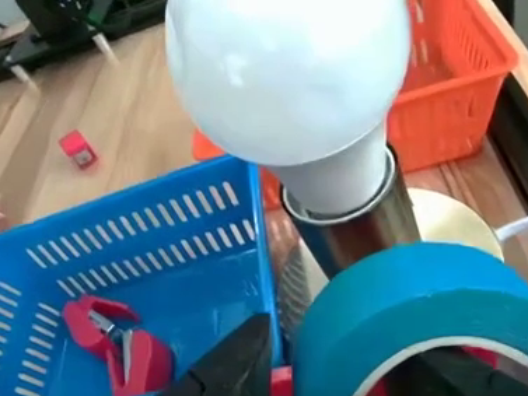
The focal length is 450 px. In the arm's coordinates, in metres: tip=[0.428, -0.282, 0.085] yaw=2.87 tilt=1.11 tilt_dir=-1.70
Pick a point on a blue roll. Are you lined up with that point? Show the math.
Blue roll: pixel (447, 337)
Spot straight below the gripper: (332, 329)
Error right in the picture ≈ 0.024 m
Error up in the picture ≈ -0.016 m
Picture right, in the arm's axes = (cos(yaw), sin(yaw)) = (cos(2.87), sin(2.87)) = (-0.963, 0.268)
Picture up, in the arm's axes = (-sin(yaw), cos(yaw)) = (-0.268, -0.963)
Move = error right · picture right + error up · picture up = 0.024 · (-0.963, 0.268) + (-0.016) · (-0.268, -0.963) = (-0.019, 0.022) m
Goal = tip + move = (0.428, -0.282) + (-0.019, 0.022) = (0.409, -0.260) m
Length of the move = √((-0.019)² + 0.022²) = 0.029 m
Lined up (within 0.02 m)? 0.029 ≥ 0.02, so no
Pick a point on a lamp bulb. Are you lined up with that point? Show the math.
Lamp bulb: pixel (287, 70)
Spot straight below the gripper: (332, 329)
Error right in the picture ≈ 0.004 m
Error up in the picture ≈ 0.032 m
Picture right, in the arm's axes = (cos(yaw), sin(yaw)) = (cos(2.87), sin(2.87)) = (-0.963, 0.268)
Picture up, in the arm's axes = (-sin(yaw), cos(yaw)) = (-0.268, -0.963)
Move = error right · picture right + error up · picture up = 0.004 · (-0.963, 0.268) + 0.032 · (-0.268, -0.963) = (-0.012, -0.030) m
Goal = tip + move = (0.428, -0.282) + (-0.012, -0.030) = (0.416, -0.312) m
Length of the move = √((-0.012)² + (-0.030)²) = 0.032 m
Lined up (within 0.02 m)? 0.032 ≥ 0.02, so no
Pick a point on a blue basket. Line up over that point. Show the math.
Blue basket: pixel (42, 336)
Spot straight below the gripper: (332, 329)
Error right in the picture ≈ -0.169 m
Error up in the picture ≈ 0.067 m
Picture right, in the arm's axes = (cos(yaw), sin(yaw)) = (cos(2.87), sin(2.87)) = (-0.963, 0.268)
Picture up, in the arm's axes = (-sin(yaw), cos(yaw)) = (-0.268, -0.963)
Move = error right · picture right + error up · picture up = -0.169 · (-0.963, 0.268) + 0.067 · (-0.268, -0.963) = (0.145, -0.110) m
Goal = tip + move = (0.428, -0.282) + (0.145, -0.110) = (0.573, -0.392) m
Length of the move = √(0.145² + (-0.110)²) = 0.182 m
Lined up to begin with (within 0.02 m)? 0.182 ≥ 0.02, so no
